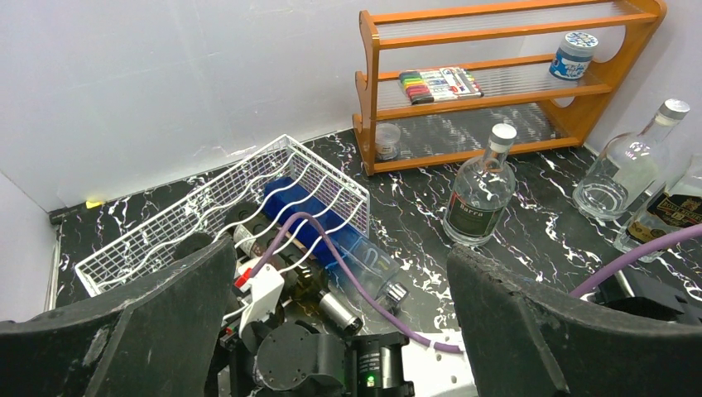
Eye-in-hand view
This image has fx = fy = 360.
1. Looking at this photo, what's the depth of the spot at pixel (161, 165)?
It's 76.5 cm away.
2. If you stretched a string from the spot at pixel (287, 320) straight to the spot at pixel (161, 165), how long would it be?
My estimate is 44.7 cm.
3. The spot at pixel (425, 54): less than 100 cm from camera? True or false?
True
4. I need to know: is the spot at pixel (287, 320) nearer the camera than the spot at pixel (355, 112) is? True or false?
True
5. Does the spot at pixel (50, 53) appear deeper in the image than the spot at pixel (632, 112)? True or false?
False
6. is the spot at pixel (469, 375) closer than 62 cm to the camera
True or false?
True
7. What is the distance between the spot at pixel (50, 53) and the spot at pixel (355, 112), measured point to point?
Estimated: 58.8 cm.
